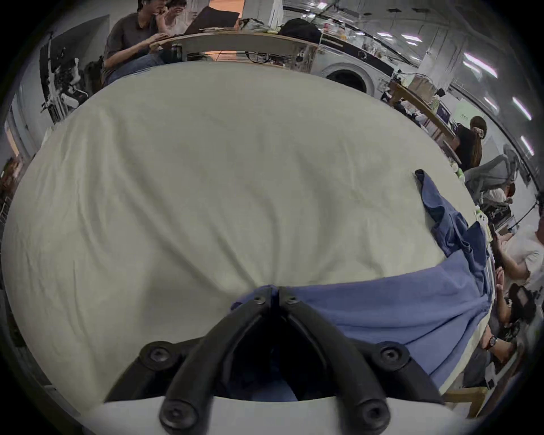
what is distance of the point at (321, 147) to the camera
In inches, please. 6.8 in.
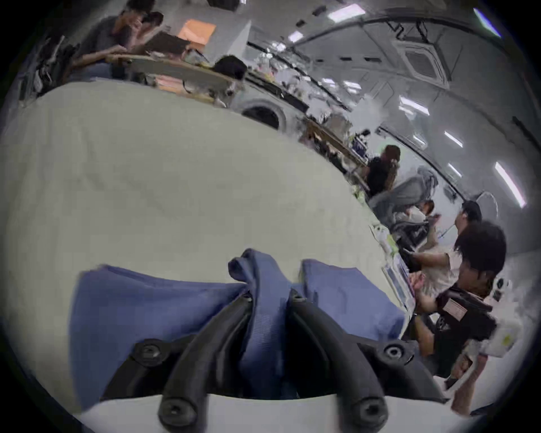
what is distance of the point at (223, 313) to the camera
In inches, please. 2.9 in.
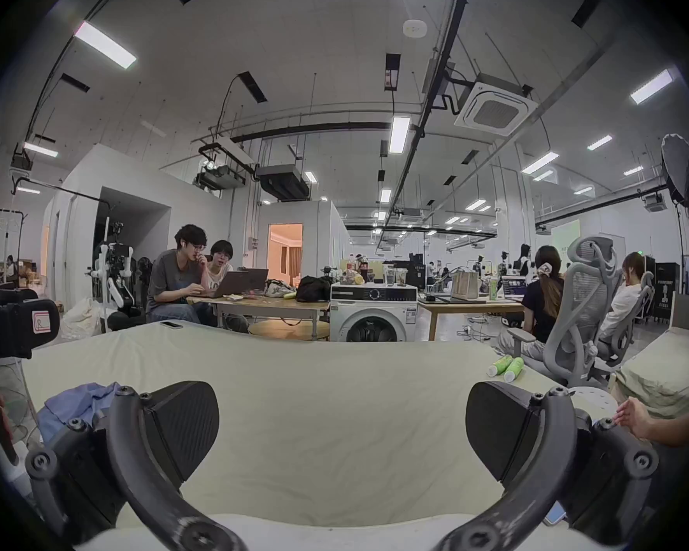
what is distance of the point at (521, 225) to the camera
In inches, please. 194.5 in.
